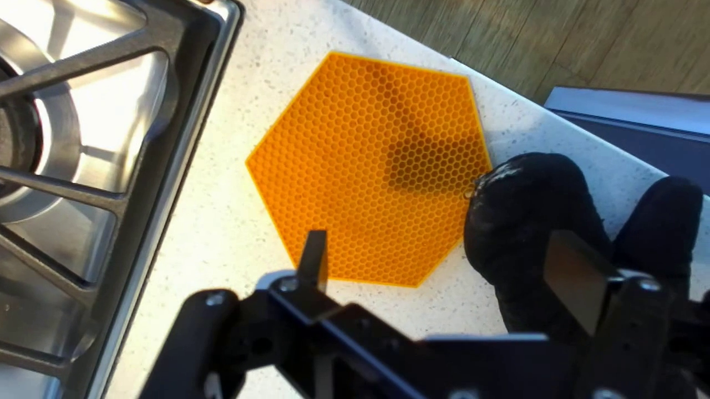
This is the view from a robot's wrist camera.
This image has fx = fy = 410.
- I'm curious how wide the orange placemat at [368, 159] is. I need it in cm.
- 16.1 cm
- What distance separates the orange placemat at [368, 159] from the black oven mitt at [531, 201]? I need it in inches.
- 4.6 in
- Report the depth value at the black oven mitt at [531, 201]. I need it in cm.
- 27.9 cm
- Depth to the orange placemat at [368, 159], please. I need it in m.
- 0.293 m
